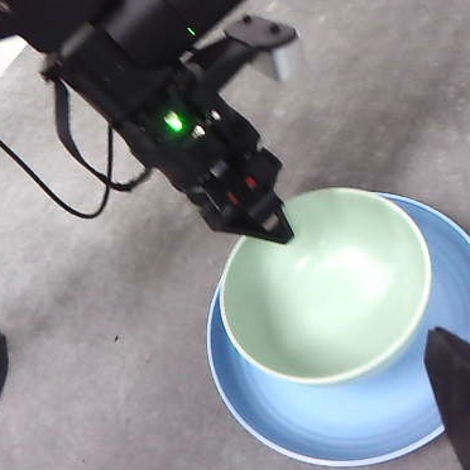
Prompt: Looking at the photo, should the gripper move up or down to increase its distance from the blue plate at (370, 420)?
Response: Up.

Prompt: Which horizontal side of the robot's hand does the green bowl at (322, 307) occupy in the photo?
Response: Right.

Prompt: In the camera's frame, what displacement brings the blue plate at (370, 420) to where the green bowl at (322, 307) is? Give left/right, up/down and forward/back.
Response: Left by 2.4 cm; up by 6.5 cm; forward by 3.4 cm.

